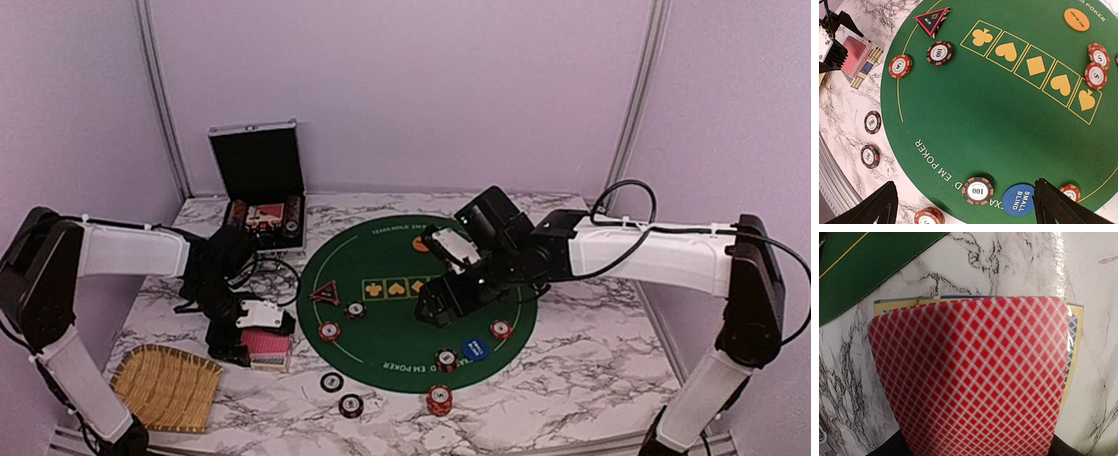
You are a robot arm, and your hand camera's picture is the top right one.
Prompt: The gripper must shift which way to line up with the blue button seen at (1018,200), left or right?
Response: Right.

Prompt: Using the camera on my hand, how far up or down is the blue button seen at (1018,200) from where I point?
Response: 9.8 cm down.

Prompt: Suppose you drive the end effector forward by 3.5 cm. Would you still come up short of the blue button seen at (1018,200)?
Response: Yes.

